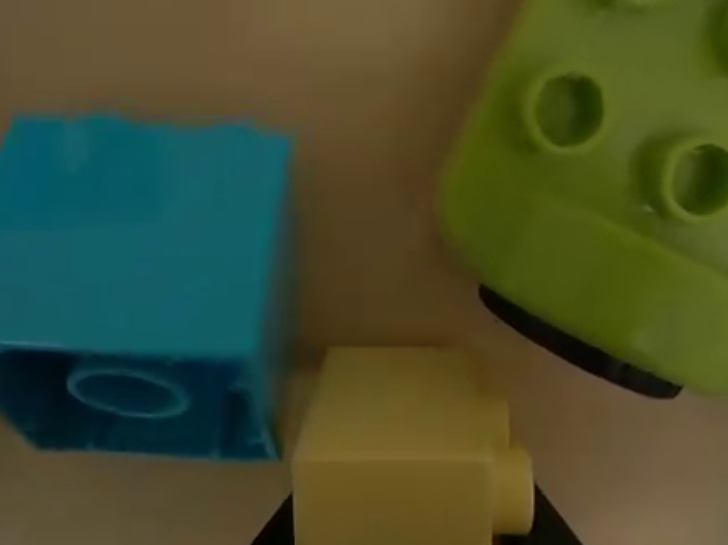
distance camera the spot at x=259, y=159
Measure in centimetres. Approximately 7.7 centimetres.
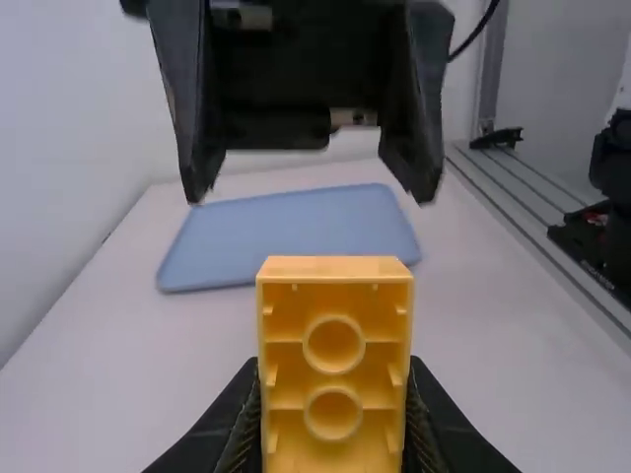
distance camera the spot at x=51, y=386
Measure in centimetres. Approximately 40.9 centimetres.
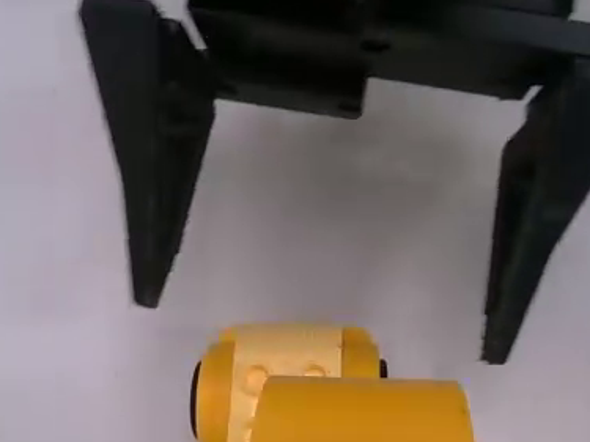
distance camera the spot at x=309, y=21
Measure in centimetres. Approximately 16.4 centimetres.
